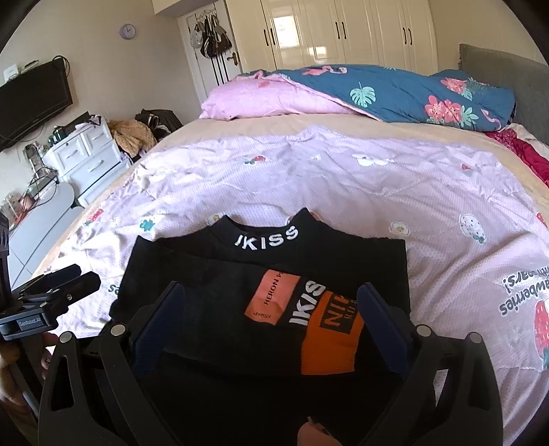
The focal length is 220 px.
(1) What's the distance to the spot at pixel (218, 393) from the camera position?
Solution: Around 152 mm.
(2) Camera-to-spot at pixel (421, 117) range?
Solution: Around 665 mm.
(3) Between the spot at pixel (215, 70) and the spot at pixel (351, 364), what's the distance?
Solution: Around 3460 mm.
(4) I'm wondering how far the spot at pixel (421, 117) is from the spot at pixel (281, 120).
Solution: Around 623 mm.
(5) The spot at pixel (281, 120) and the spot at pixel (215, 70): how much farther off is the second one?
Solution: Around 1613 mm.
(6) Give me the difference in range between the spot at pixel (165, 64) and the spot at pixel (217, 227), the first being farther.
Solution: Around 1700 mm.
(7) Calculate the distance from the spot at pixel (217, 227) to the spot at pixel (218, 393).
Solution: Around 238 mm.
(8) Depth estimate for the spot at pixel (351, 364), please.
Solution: Around 148 mm.
